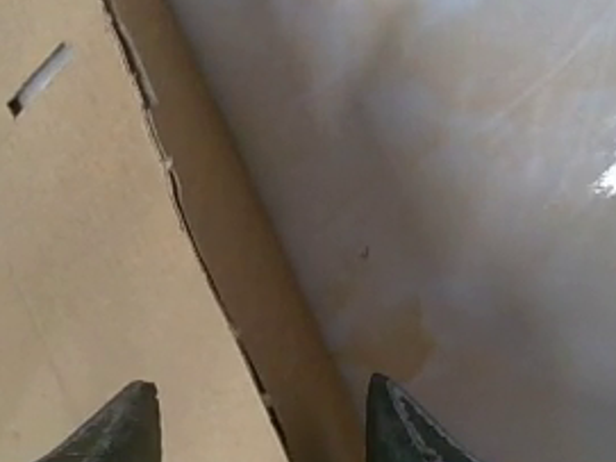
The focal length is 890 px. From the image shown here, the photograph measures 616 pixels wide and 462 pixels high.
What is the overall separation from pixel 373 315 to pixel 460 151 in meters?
0.037

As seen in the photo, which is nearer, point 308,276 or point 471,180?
point 471,180

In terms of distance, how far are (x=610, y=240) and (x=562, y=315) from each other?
0.051 feet

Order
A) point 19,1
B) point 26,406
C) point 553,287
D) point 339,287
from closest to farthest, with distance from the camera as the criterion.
point 553,287 < point 339,287 < point 19,1 < point 26,406

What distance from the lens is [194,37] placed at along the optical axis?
0.186m

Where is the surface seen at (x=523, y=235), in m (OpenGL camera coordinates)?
(0.036, -0.001, -0.151)

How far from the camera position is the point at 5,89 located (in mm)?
225

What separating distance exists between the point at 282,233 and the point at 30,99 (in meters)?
0.081

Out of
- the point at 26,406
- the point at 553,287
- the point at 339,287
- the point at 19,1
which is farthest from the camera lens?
the point at 26,406

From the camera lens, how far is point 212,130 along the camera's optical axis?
181mm

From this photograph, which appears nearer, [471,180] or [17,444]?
[471,180]

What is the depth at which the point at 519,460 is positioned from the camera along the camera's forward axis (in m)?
0.160

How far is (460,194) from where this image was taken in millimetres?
157

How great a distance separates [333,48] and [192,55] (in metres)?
0.035

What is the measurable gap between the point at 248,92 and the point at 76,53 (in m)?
0.051

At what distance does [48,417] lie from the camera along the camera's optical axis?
242 millimetres

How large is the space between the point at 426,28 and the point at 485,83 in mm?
14

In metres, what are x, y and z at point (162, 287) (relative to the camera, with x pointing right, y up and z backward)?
(-0.034, -0.013, -0.205)

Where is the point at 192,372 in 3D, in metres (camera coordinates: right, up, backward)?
(-0.027, -0.033, -0.204)

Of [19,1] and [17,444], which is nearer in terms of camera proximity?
[19,1]

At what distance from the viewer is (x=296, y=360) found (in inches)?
6.80

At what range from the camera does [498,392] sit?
0.160 metres

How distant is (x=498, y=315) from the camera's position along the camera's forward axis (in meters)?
0.157
